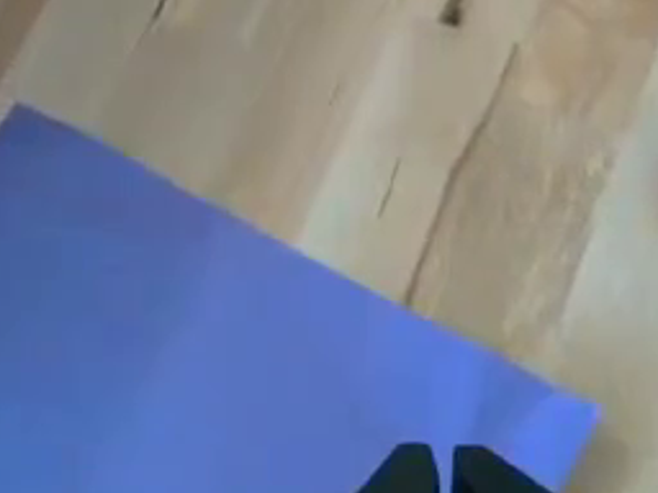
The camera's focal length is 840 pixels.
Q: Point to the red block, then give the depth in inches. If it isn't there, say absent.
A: absent
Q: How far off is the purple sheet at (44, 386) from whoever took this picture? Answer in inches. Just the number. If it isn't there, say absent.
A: 10.7
